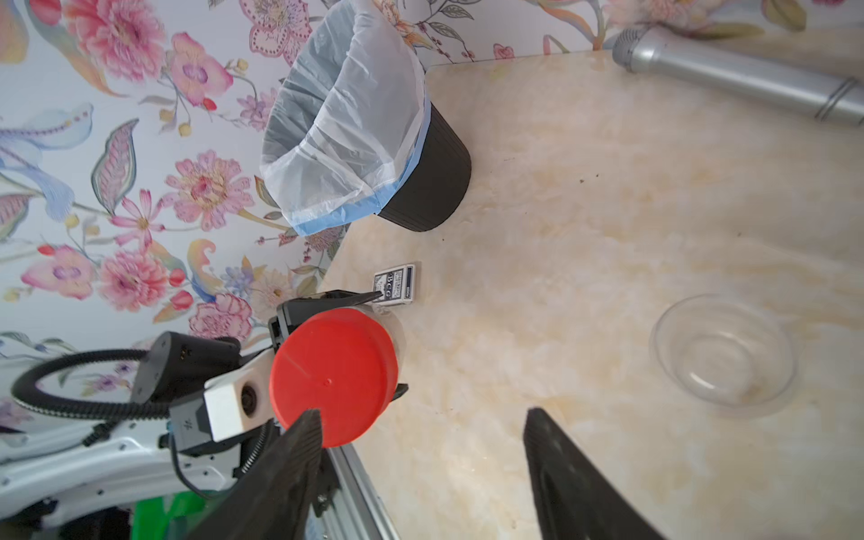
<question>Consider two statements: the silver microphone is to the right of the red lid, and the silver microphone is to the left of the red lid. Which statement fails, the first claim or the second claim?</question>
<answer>the second claim</answer>
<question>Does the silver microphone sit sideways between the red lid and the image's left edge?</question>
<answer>no</answer>
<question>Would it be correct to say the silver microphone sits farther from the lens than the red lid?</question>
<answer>yes</answer>
